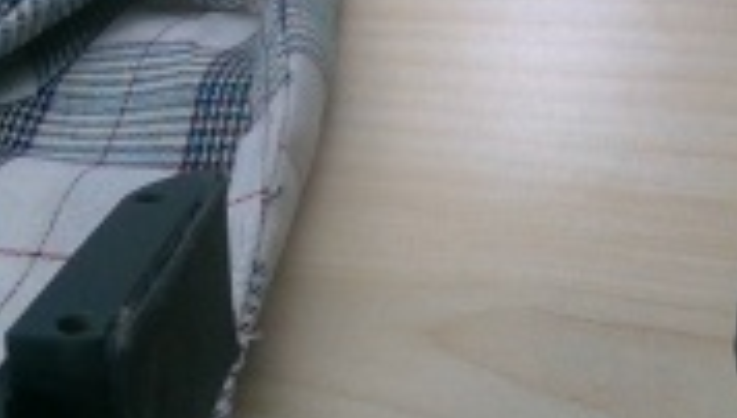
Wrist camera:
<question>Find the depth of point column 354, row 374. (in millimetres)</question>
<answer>Close to 151 mm.</answer>
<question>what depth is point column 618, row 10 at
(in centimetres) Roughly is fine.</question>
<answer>Roughly 22 cm from the viewpoint.</answer>
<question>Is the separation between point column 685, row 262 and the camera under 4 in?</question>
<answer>no</answer>
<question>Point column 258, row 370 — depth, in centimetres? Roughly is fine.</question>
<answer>15 cm or so.</answer>
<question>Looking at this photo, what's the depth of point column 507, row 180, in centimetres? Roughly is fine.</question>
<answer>Approximately 18 cm.</answer>
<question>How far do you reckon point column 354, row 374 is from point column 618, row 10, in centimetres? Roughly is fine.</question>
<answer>My estimate is 12 cm.</answer>
